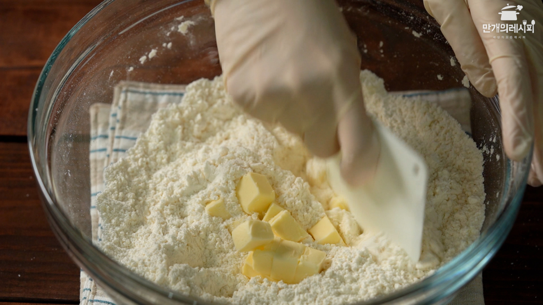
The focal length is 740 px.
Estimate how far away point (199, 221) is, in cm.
47.6
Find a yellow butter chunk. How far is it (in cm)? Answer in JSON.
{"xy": [252, 235], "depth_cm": 44.8}
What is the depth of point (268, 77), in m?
0.455
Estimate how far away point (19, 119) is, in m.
0.578
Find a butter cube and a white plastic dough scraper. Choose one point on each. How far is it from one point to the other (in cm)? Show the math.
Butter cube: pixel (286, 260), depth ≈ 45.2 cm
White plastic dough scraper: pixel (389, 193), depth ≈ 46.0 cm
Offset across the image ≈ 7.6 cm
Depth offset = 46.0 - 45.2 = 0.8 cm
Total distance = √(offset across the image² + depth offset²) = √(7.6² + 0.8²) = 7.6 cm
